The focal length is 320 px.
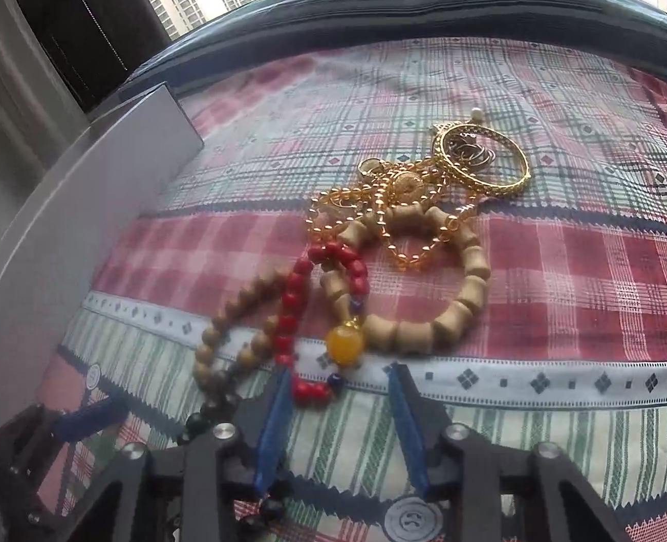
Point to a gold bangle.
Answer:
(485, 159)

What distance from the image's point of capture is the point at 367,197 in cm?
18.5

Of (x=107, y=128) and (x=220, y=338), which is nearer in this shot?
(x=220, y=338)

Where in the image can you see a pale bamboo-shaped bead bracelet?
(467,282)

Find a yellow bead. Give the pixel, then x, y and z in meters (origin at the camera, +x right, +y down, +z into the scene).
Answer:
[345, 344], at (0.005, 0.030, 0.128)

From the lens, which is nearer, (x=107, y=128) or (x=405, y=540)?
(x=405, y=540)

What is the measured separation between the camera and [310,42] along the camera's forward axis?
15.30 inches

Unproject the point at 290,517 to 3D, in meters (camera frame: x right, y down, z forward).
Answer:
(-0.019, 0.104, 0.103)

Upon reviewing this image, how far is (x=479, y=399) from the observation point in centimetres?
11.0

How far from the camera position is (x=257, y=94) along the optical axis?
37.7cm

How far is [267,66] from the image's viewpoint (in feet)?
1.294

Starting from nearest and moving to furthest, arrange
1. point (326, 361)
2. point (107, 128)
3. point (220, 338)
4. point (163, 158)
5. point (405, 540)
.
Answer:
point (405, 540) → point (326, 361) → point (220, 338) → point (163, 158) → point (107, 128)

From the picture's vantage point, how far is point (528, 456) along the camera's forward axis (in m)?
0.064

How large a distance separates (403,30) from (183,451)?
0.488m

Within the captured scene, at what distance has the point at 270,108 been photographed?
0.329 m

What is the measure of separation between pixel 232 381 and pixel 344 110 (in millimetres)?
250

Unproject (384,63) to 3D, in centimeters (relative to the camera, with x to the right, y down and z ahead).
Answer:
(5.9, -25.3, 31.8)

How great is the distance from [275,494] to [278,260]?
0.128m

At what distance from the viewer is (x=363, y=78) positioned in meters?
0.299

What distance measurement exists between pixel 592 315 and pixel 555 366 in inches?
1.36
